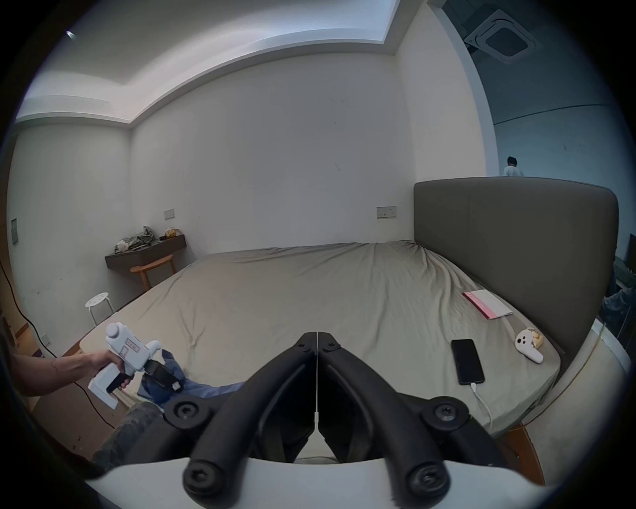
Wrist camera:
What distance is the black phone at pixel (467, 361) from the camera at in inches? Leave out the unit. 13.6
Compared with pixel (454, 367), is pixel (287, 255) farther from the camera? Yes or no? Yes.
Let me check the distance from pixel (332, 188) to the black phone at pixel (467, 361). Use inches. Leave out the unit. 56.0
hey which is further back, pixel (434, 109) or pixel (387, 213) pixel (387, 213)
